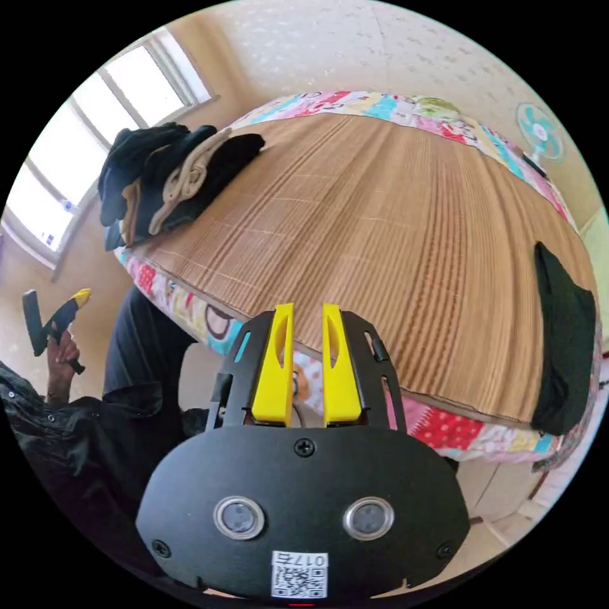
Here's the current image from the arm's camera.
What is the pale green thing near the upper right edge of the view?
It is an electric fan.
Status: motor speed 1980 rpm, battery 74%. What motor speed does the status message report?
The reported motor speed is 1980 rpm.
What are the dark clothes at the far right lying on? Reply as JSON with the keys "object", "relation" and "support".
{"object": "dark clothes", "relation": "on", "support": "bed"}
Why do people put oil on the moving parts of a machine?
Oil reduces friction, so the parts move smoothly and wear out more slowly.
Is the surface at (228, 205) less than 620mm out from the lens? True or false?
True
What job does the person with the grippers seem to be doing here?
They seem to be folding or sorting clothes on a bed using hand-held grippers.
